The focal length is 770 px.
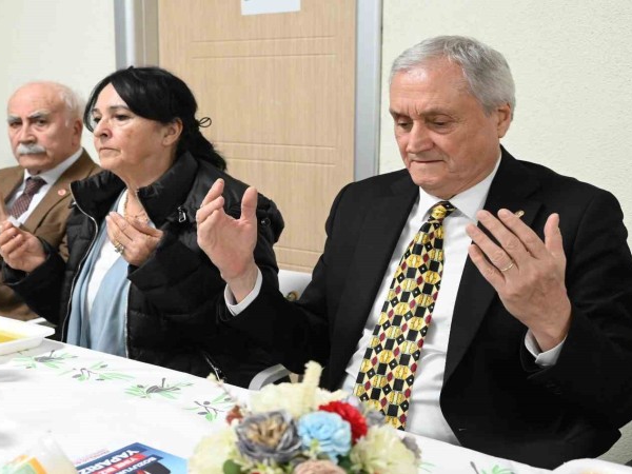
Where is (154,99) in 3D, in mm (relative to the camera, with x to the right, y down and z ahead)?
(-480, -409, 2280)

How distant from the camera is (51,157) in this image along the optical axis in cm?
296

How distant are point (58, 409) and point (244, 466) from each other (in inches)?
30.1

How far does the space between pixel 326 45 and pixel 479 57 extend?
1.67 metres

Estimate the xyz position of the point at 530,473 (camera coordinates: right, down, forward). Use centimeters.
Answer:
(32, 36, 115)

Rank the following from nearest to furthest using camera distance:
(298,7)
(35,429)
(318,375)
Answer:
(318,375) → (35,429) → (298,7)

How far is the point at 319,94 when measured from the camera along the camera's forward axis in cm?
332

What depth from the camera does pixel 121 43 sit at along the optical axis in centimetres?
378

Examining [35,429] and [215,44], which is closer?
[35,429]

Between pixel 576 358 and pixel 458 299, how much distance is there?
303 mm

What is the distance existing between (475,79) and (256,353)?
1025 millimetres

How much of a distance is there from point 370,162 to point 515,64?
740 mm

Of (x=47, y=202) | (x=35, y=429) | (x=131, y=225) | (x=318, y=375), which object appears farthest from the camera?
(x=47, y=202)

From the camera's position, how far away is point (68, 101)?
121 inches

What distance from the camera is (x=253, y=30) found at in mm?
3455

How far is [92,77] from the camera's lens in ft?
12.9

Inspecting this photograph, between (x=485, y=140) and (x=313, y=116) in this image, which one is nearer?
(x=485, y=140)

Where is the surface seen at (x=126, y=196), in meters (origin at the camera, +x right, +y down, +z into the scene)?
(-0.59, -0.13, 2.41)

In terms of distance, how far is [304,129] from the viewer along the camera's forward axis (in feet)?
11.1

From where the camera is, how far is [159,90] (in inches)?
90.8

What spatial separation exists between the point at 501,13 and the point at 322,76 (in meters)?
0.88

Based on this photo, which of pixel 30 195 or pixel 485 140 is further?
pixel 30 195

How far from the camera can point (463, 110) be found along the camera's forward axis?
5.48 ft
